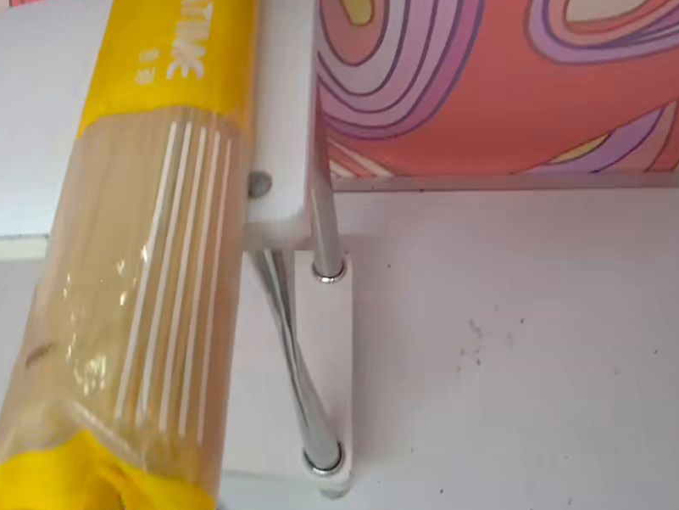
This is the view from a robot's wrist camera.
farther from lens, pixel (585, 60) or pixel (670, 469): pixel (585, 60)
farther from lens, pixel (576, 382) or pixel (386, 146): pixel (386, 146)
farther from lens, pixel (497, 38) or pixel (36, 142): pixel (497, 38)
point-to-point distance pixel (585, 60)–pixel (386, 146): 187 millimetres
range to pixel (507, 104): 639 millimetres
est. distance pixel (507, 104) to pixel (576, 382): 250 millimetres
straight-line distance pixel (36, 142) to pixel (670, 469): 497 millimetres
